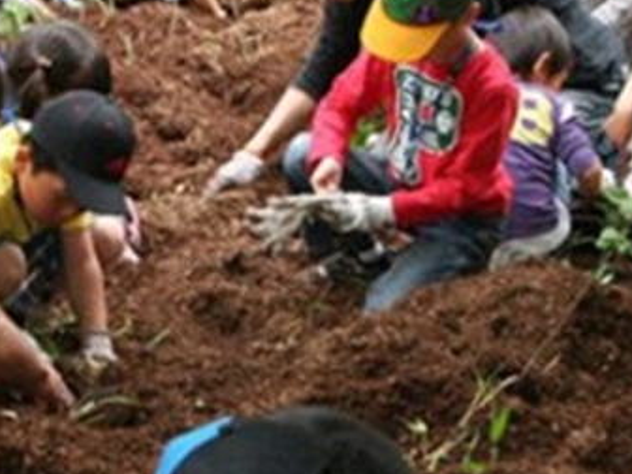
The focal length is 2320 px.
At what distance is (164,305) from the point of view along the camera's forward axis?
18.1 ft

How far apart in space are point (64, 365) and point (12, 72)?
2.96 feet

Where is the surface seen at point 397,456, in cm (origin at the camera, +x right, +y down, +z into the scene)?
(12, 31, 333)

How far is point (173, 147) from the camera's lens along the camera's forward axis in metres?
6.65

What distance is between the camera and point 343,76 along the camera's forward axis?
581cm

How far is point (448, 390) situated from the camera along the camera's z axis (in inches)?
188

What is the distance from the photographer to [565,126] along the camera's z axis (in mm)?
5826

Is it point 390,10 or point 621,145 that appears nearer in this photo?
point 390,10

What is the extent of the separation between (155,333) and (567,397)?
1.02 metres

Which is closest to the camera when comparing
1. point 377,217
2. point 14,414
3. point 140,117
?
point 14,414

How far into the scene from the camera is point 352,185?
5.89 meters

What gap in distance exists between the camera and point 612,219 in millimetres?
5853

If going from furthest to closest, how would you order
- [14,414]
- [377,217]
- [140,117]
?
[140,117], [377,217], [14,414]

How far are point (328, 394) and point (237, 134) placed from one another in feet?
6.92

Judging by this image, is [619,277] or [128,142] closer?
[128,142]

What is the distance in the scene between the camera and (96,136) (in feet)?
15.2

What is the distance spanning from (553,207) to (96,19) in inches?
95.8

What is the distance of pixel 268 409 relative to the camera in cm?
475

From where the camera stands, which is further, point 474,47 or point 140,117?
point 140,117

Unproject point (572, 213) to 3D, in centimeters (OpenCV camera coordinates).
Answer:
(65, -6, 596)

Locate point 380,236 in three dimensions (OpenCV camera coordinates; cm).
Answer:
(16, 0, 570)

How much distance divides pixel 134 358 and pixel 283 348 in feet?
1.22

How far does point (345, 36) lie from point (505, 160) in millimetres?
661
